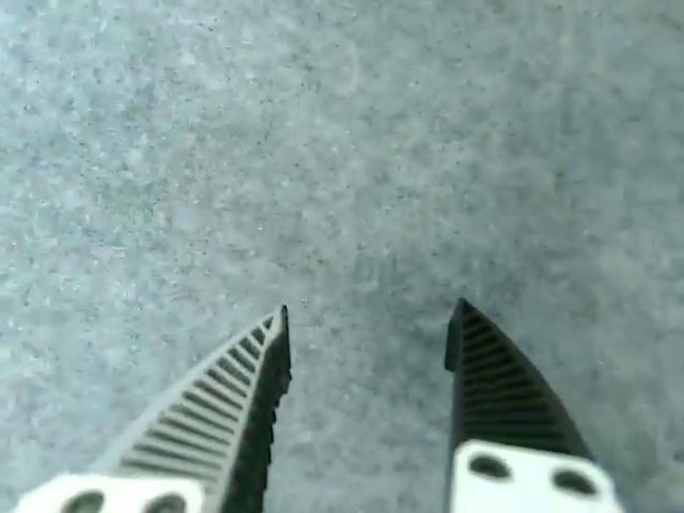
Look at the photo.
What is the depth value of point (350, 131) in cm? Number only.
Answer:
20.4
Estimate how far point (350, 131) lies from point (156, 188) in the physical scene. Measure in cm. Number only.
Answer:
8.3
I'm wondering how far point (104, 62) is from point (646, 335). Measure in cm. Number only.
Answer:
25.5
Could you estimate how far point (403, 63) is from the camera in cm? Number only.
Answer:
20.8
